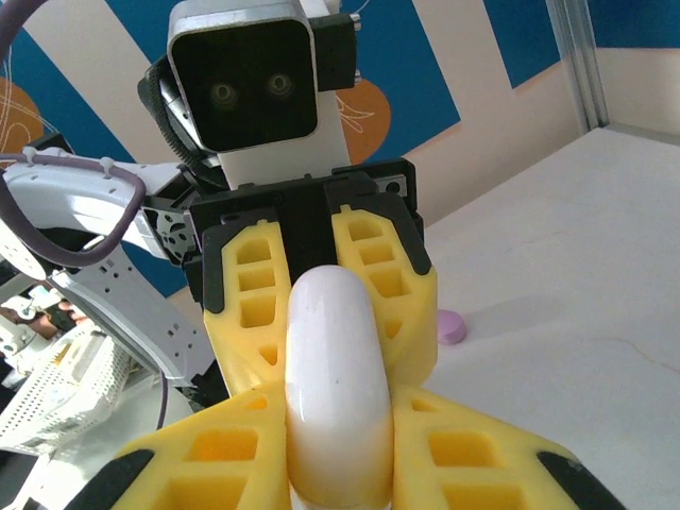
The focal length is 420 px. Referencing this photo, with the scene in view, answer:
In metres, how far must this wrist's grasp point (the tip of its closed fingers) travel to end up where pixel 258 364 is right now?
0.02

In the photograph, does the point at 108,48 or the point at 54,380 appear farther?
the point at 54,380

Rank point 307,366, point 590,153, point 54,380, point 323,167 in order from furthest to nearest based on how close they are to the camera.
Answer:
point 54,380, point 590,153, point 323,167, point 307,366

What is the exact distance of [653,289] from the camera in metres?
0.46

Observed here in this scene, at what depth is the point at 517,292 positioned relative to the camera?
556 mm

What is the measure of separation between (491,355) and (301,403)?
1.565 ft

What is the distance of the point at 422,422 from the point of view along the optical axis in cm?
7.1

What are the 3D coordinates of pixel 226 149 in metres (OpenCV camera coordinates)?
(-0.038, -0.036, 0.143)

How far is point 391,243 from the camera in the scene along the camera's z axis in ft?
0.43

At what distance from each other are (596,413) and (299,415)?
42.3 cm

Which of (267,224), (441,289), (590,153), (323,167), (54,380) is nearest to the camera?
(267,224)

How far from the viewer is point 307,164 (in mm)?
164

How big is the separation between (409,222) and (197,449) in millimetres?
94

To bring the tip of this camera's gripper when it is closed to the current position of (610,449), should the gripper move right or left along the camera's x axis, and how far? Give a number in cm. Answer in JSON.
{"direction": "right", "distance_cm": 23.9}

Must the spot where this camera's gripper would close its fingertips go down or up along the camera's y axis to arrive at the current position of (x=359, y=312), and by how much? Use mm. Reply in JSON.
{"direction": "up", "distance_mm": 22}

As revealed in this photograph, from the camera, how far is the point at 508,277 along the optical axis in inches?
23.08

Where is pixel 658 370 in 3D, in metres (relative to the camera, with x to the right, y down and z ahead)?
(0.306, 0.111, 0.393)

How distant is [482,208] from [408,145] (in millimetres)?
181

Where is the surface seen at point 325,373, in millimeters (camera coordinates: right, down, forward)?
(-2, 22, 75)

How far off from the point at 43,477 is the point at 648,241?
1.10m

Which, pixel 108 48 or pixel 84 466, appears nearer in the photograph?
pixel 108 48

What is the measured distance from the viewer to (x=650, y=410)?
14.56 inches

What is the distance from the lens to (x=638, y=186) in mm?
594

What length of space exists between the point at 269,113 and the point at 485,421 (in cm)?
11.0

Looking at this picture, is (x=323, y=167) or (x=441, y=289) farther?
(x=441, y=289)

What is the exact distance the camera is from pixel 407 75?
72.8cm

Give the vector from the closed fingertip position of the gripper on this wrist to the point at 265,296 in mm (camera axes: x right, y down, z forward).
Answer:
(-22, -22, 24)
